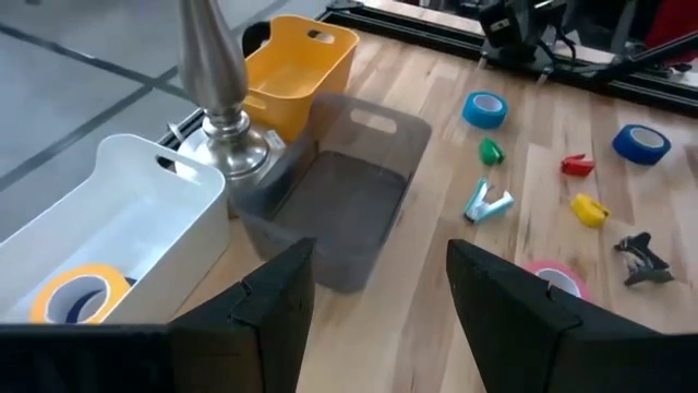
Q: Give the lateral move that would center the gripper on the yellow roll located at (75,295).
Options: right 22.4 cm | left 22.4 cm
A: left 22.4 cm
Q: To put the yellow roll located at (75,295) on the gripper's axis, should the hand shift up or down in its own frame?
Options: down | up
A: down
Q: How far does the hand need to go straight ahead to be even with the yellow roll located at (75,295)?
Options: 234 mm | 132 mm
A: 132 mm
